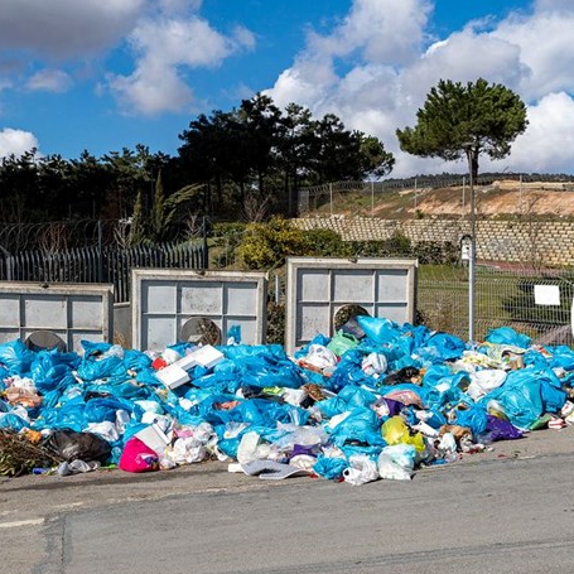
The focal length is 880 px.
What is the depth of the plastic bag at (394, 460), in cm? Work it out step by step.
Endpoints: (377, 462), (415, 462)
Actual size ≈ 31.2 cm
Apparent size = 415 - 377 = 38 px
Depth = focal length * actual size / apparent size = 880 * 31.2 / 38 = 722.5 cm
